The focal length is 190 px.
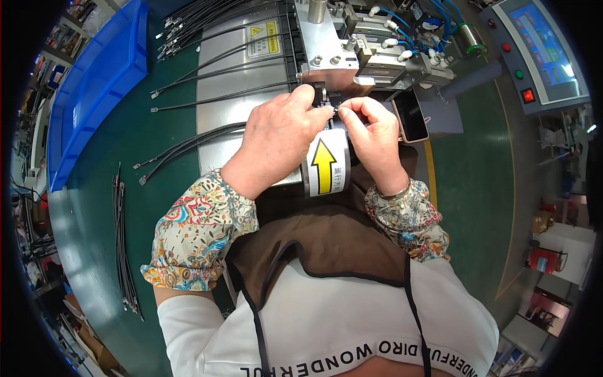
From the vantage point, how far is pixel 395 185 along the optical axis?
23.6 cm

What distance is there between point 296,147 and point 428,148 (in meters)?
1.311

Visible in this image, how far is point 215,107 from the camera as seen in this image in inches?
9.87

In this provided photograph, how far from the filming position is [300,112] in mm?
183

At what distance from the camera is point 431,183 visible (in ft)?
3.817

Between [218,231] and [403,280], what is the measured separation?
218mm

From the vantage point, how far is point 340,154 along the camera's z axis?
24.5cm

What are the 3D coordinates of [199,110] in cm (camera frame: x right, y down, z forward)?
(-16.5, -11.2, 24.9)

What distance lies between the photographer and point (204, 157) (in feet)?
0.838

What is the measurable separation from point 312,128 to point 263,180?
7.2cm

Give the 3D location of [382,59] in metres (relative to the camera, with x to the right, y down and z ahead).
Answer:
(0.111, -0.182, 0.226)

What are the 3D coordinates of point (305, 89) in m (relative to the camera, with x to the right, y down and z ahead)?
(-0.001, -0.101, 0.189)

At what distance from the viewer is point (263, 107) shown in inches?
7.21

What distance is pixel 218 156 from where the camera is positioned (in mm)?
258

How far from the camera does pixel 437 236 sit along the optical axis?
261mm

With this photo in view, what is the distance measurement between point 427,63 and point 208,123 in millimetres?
373

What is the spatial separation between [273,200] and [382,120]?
0.370 metres

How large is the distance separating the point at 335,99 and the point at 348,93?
0.90 inches
